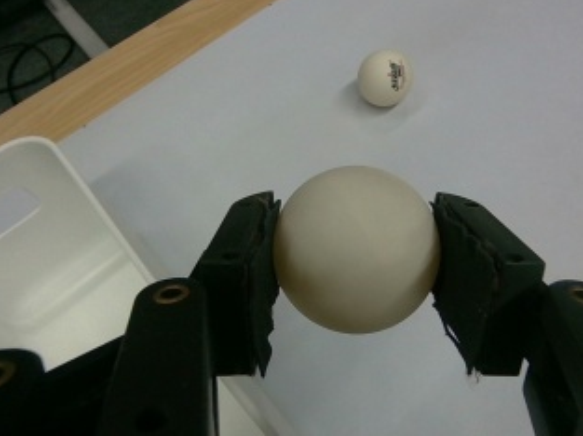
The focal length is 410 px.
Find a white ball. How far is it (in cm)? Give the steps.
Pixel: (386, 69)
Opposite edges: (358, 78), (412, 78)
Span in pixels = 412 − 358 = 54 px
True span ≈ 3.8 cm
Distance from the camera = focal length × true span / span in pixels = 410 × 3.8 / 54 = 28.9 cm
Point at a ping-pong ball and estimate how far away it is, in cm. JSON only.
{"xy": [356, 241], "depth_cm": 8.6}
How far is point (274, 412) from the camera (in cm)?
21.1
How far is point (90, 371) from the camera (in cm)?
6.5
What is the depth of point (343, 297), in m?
0.09
